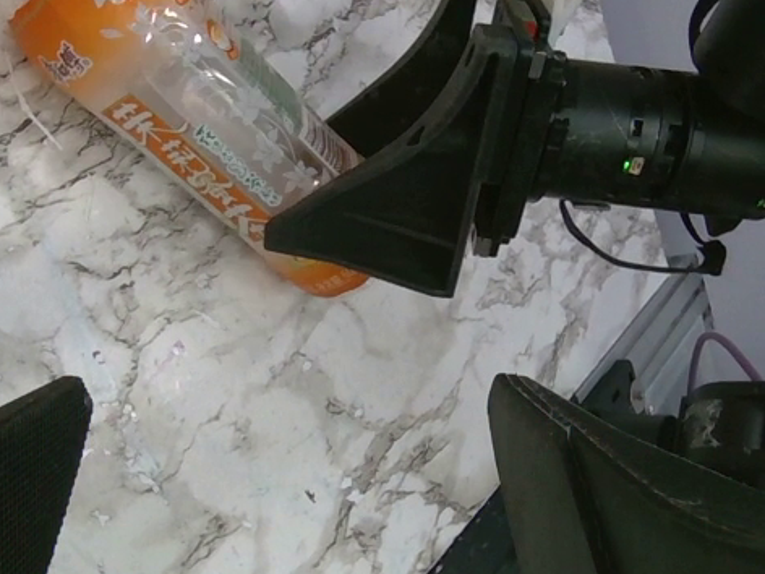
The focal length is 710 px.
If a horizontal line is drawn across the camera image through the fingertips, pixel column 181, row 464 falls below it.
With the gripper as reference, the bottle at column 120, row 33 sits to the left.
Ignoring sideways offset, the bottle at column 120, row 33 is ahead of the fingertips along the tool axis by 149 millimeters.
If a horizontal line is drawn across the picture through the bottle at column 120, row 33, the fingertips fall below it.
